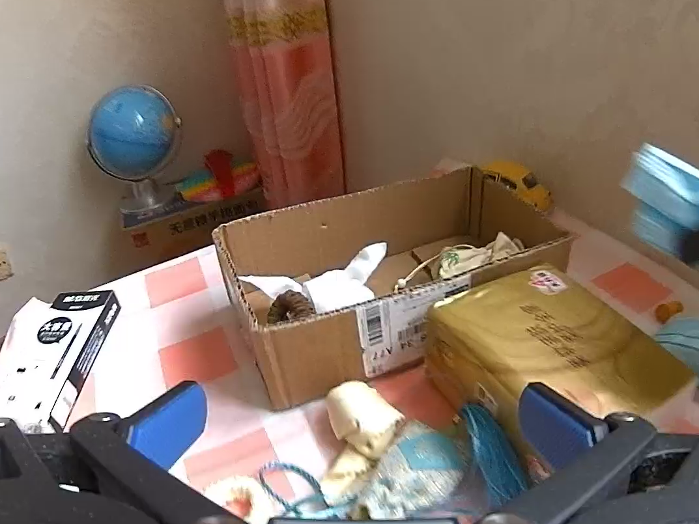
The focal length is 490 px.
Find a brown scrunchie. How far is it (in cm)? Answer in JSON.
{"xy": [290, 303], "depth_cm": 32.5}
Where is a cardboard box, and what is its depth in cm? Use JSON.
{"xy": [316, 349], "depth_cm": 27.3}
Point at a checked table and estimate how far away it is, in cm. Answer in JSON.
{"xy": [193, 355], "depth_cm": 34.8}
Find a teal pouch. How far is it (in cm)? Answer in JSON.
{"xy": [421, 469], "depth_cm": 22.8}
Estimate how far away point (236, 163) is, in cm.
119.7
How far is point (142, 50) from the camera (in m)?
1.008
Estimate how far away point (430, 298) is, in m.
0.287
